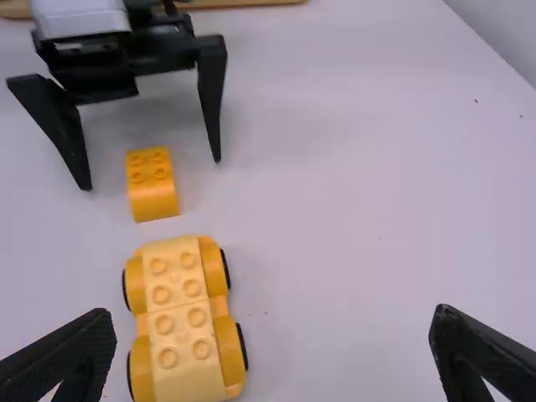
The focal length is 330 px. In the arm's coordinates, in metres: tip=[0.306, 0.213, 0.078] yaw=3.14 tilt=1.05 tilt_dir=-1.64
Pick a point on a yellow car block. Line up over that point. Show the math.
Yellow car block: pixel (187, 356)
Going straight down, the gripper lands at: (250, 375)
Gap right in the image ≈ -0.033 m
Gap up in the image ≈ 0.004 m
Image right, in the arm's axes = (cos(yaw), sin(yaw)) = (cos(3.14), sin(3.14)) = (-1.000, 0.002)
Image up, in the arm's axes = (-sin(yaw), cos(yaw)) = (-0.002, -1.000)
Move = gap right × image right + gap up × image up = -0.033 × (-1.000, 0.002) + 0.004 × (-0.002, -1.000) = (0.033, -0.004) m
New position = tip + move = (0.306, 0.213) + (0.033, -0.004) = (0.339, 0.209) m
Length of the move = √(0.033² + (-0.004)²) = 0.033 m
Lined up already (within 0.02 m)? 0.033 ≥ 0.02, so no
